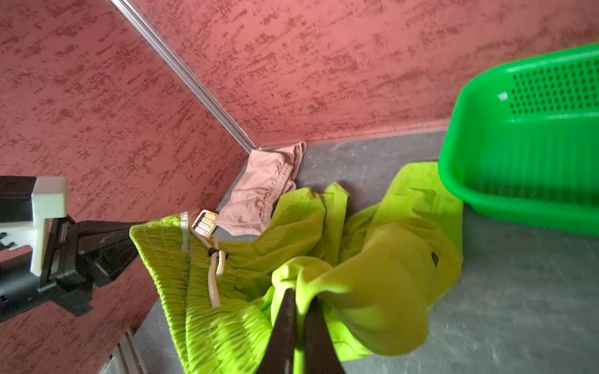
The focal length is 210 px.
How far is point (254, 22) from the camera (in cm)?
50.0
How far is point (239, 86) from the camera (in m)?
0.702
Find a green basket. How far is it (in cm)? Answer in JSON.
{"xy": [518, 162], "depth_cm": 34.4}
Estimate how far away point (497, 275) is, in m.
0.284
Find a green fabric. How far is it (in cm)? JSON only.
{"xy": [342, 252], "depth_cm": 38.9}
